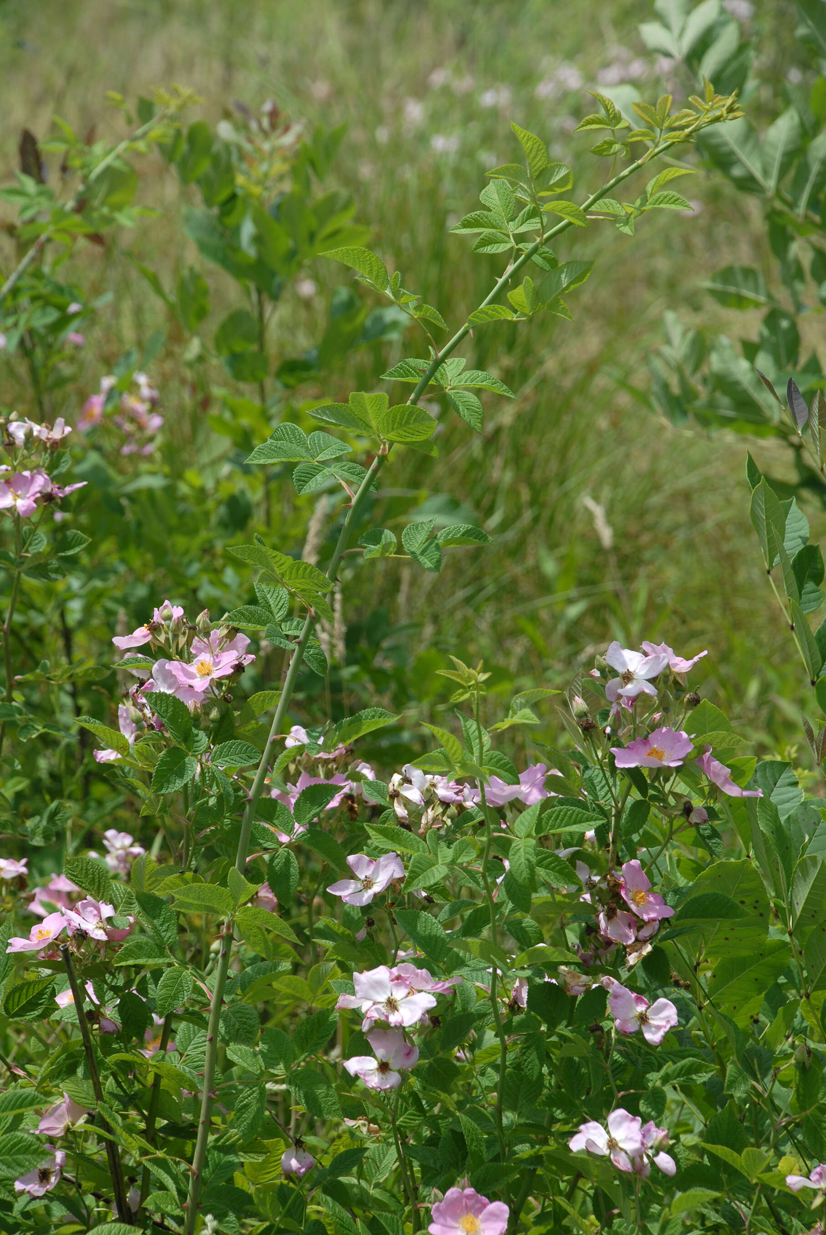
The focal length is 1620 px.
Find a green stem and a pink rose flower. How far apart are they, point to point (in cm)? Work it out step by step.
Green stem: pixel (528, 257), depth: about 114.3 cm
Pink rose flower: pixel (387, 998), depth: about 106.9 cm
Difference in the image plane: about 51.4 cm
Depth difference = 114.3 - 106.9 = 7.4 cm
Total distance = sqrt(difference in the image plane^2 + depth difference^2) = sqrt(51.4^2 + 7.4^2) = 51.9 cm
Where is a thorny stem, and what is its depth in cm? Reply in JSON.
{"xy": [493, 941], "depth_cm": 109.4}
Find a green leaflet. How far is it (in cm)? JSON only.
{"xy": [747, 978], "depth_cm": 114.7}
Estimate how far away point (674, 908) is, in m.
1.113
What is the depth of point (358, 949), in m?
1.121
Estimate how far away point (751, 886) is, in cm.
112.9
